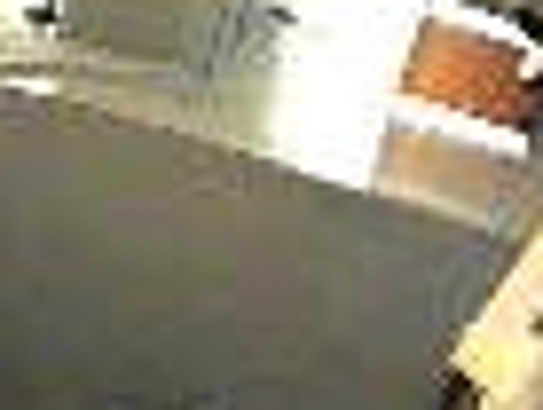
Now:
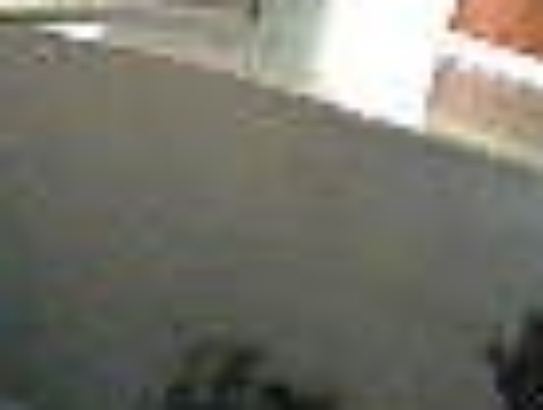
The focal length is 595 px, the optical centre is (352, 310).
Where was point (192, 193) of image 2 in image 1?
[144, 254]
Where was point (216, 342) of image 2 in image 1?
[164, 409]
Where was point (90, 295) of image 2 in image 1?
[35, 358]
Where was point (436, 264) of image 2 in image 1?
[395, 328]
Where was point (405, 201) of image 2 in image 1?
[363, 264]
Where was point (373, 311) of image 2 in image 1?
[330, 377]
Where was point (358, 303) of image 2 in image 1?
[314, 369]
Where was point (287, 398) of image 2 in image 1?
out of view
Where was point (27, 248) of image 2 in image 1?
out of view
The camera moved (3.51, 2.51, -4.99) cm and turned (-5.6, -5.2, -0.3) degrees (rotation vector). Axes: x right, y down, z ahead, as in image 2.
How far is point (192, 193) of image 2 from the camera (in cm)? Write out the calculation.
Match in image 1: (144, 254)
Lens distortion: too large to triangulate
Depth by eye ≈ 204.2 cm
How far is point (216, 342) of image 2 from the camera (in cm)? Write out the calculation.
Match in image 1: (164, 409)
Lens distortion: too large to triangulate
Depth by eye ≈ 226.5 cm
